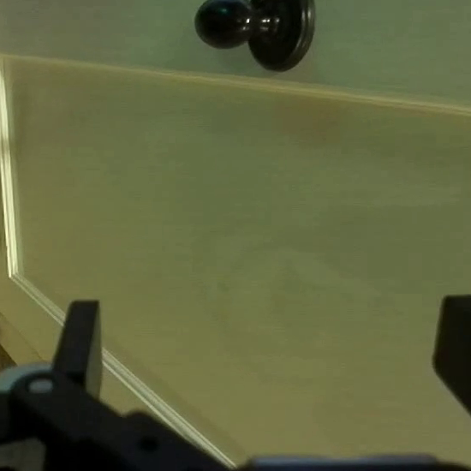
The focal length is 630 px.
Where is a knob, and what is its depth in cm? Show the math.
Location: (268, 21)
Edges: (214, 47), (313, 9)
Size in the image = sqrt((313 - 214)^2 + (47 - 9)^2) = 106 px
Real size ≈ 7.9 cm
Distance from the camera = focal length * real size / size in the image = 630 * 7.9 / 106 = 47.0 cm
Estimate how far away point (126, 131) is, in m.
0.742
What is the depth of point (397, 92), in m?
0.417
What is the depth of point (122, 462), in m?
0.088
